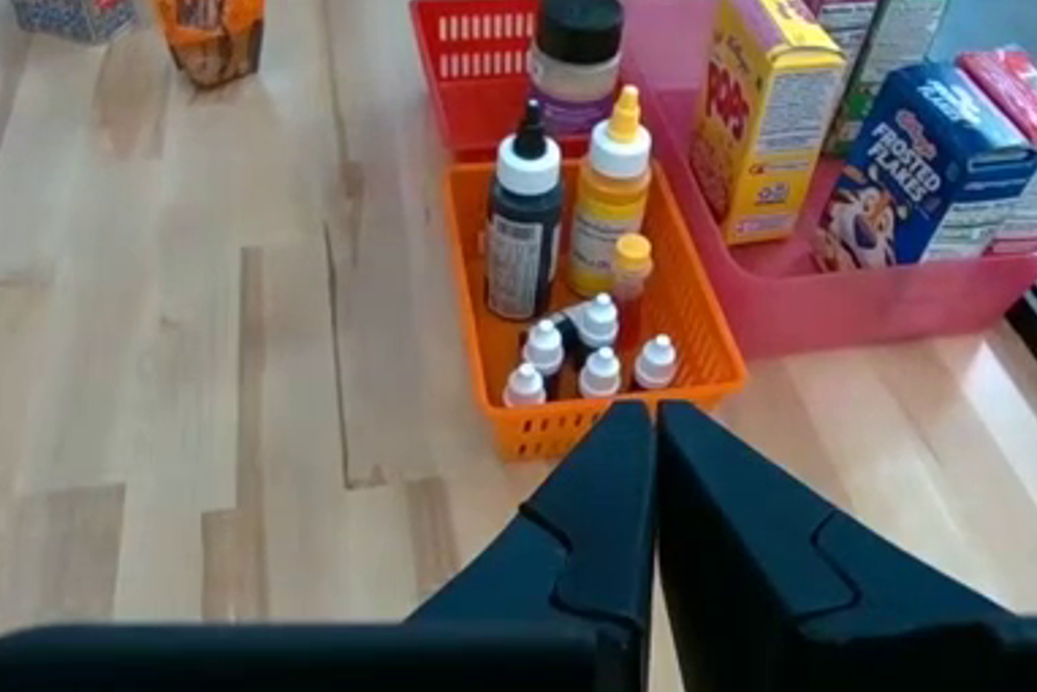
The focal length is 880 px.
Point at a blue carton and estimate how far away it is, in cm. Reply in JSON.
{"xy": [937, 169], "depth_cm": 39.4}
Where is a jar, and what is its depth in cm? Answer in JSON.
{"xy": [576, 42], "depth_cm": 43.8}
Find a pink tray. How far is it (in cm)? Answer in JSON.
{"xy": [799, 310], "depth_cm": 42.2}
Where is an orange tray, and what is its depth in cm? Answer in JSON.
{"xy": [541, 432], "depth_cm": 37.2}
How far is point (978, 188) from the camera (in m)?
0.387
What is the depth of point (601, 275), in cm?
42.9
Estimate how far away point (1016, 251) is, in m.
0.429
